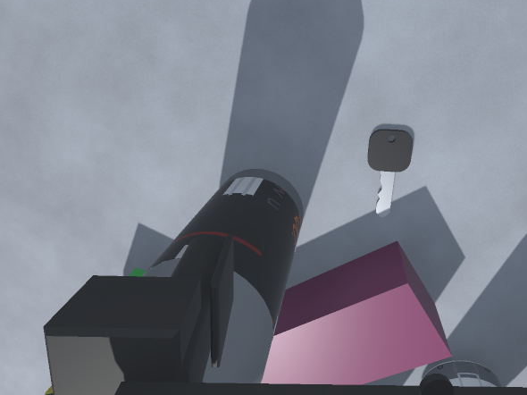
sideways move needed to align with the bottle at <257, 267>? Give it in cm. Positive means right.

-4.9

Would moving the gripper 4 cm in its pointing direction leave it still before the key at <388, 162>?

Yes.

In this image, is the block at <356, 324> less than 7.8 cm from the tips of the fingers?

No.

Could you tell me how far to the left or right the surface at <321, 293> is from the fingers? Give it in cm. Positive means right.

-1.5

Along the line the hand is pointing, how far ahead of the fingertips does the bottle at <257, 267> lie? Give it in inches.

1.0

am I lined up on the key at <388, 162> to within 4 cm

Yes.

